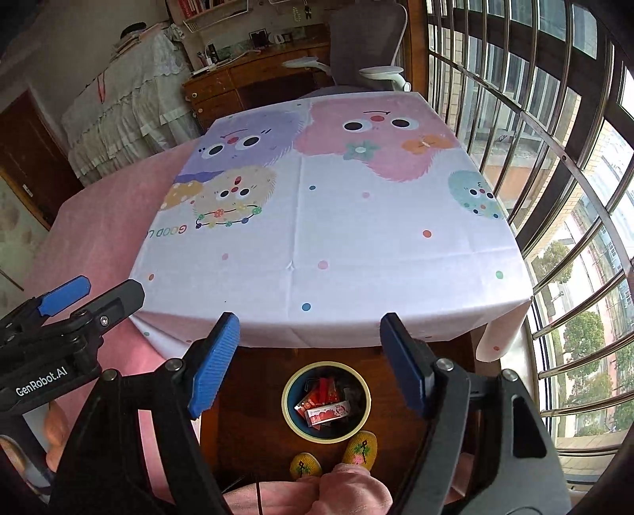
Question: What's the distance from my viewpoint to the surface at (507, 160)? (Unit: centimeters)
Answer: 53

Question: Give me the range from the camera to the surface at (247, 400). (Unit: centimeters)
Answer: 80

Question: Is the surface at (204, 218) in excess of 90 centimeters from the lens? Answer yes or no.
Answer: no

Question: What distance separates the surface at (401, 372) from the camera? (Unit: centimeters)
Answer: 8

